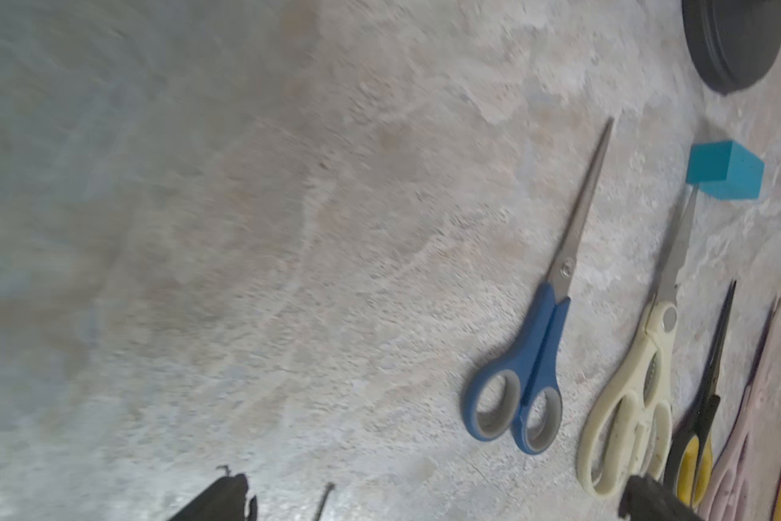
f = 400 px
Question: Please state the horizontal and vertical adjustment that aligns the gripper's axis with the teal block. Reply in plain English.
Answer: To point right at the teal block, I need to shift 17.8 cm right and 2.4 cm up.

Question: How much left-right adjustment before the fingers are lined up with the broad bright blade @ column 677, row 256? Reply in plain English.
Answer: Relative to the jaws, the side-to-side position of the broad bright blade @ column 677, row 256 is 15.4 cm right.

Question: Lateral offset direction of the dark blue scissors relative to the TCP: left or right? Reply in plain English.
Answer: In this image, the dark blue scissors sits on the gripper's right.

Question: Along the approach axis only, how far from the fingertips to the dark blue scissors? Reply in plain English.
Answer: To be level with the dark blue scissors, the gripper must still advance 9.1 cm.

